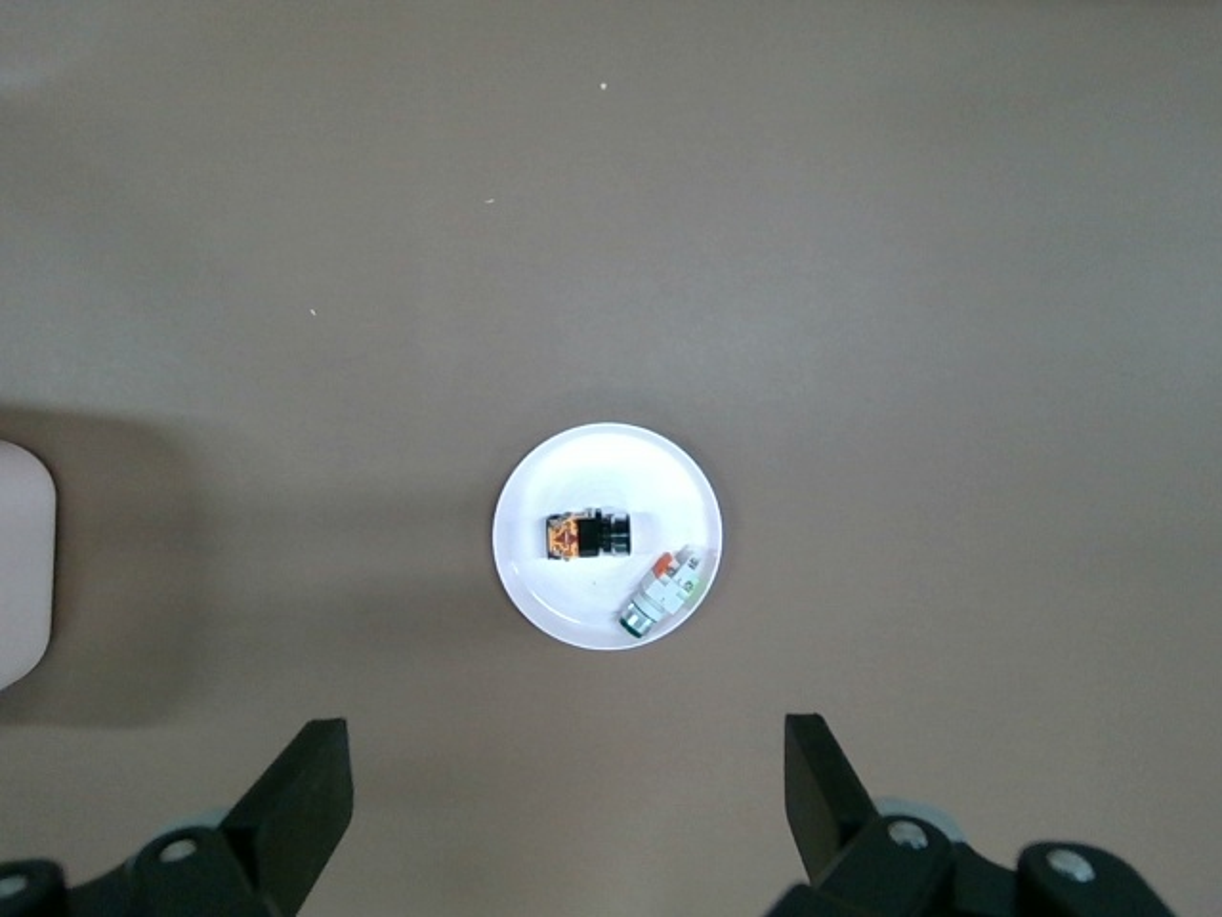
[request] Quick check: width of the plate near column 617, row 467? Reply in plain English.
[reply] That'd be about 7.3 inches.
